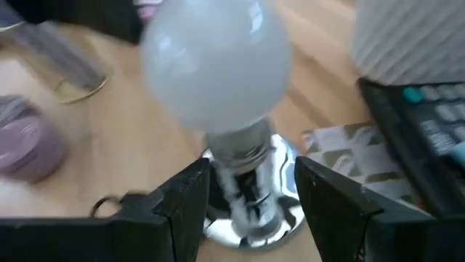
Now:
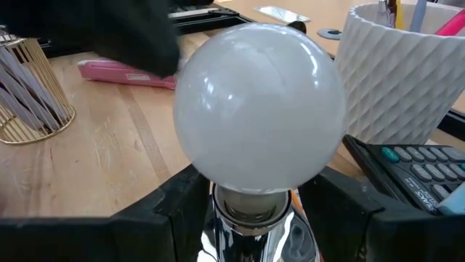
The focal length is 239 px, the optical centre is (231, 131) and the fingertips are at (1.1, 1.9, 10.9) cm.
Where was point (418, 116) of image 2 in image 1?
[454, 50]
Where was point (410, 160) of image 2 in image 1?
[436, 101]
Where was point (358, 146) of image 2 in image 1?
[373, 90]
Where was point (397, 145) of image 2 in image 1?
[426, 85]
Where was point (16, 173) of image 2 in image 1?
[73, 126]
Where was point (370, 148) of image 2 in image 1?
[389, 90]
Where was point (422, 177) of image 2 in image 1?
[444, 119]
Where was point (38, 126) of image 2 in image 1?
[82, 86]
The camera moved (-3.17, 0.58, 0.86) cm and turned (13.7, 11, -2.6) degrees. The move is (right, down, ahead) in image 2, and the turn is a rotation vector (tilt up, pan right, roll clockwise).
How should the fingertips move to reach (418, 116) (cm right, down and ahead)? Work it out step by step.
Match in image 1: (454, 50)
Lens distortion: small
With the camera's turn undone = (454, 50) rotated by (-13.7, -11, 2.6) degrees = (375, 124)
Shift in x = 375 − 418 = -43 px
Pixels from centre = 375 − 231 = 144 px
Depth = (focal length × move right − pixels from centre × move ahead) ÷ shift = (239 × (-3.17) − 144 × 0.86) ÷ (-43) = (-757.63 − 123.84) ÷ (-43) = -881.47 ÷ (-43) = 20.5 cm
Right of the camera ≈ 16.3 cm
Down from the camera ≈ -1.4 cm
From the fingertips = (right, down, depth) − fingertips = (16.3, -1.4, 20.5) − (1.1, 1.9, 10.9) = (15.2, -3.3, 9.6) cm
Between the fingers? no
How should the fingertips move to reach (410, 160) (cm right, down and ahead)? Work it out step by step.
Match in image 1: (436, 101)
Lens distortion: small
With the camera's turn undone = (436, 101) rotated by (-13.7, -11, 2.6) degrees = (367, 166)
Shift in x = 367 − 410 = -43 px
Pixels from centre = 367 − 231 = 136 px
Depth = (focal length × move right − pixels from centre × move ahead) ÷ shift = (239 × (-3.17) − 136 × 0.86) ÷ (-43) = (-757.63 − 116.96) ÷ (-43) = -874.59 ÷ (-43) = 20.3 cm
Right of the camera ≈ 15.4 cm
Down from the camera ≈ 2.5 cm
From the fingertips = (right, down, depth) − fingertips = (15.4, 2.5, 20.3) − (1.1, 1.9, 10.9) = (14.3, 0.6, 9.4) cm
Between the fingers? no
